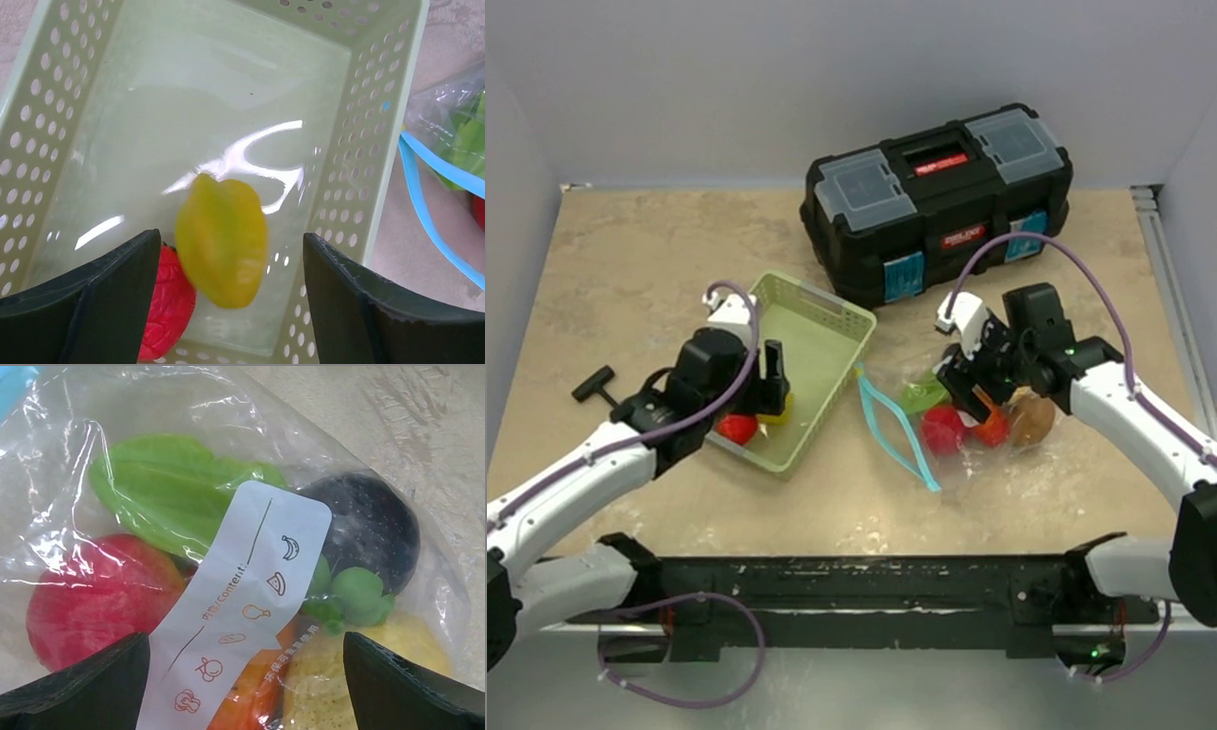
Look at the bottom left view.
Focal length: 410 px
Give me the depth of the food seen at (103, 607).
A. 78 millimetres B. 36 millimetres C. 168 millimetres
C
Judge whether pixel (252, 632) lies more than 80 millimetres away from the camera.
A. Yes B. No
A
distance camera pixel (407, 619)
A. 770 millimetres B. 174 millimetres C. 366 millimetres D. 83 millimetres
B
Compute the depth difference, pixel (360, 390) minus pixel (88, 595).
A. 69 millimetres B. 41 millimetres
A
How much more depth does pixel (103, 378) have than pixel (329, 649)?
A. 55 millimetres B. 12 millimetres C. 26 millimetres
A
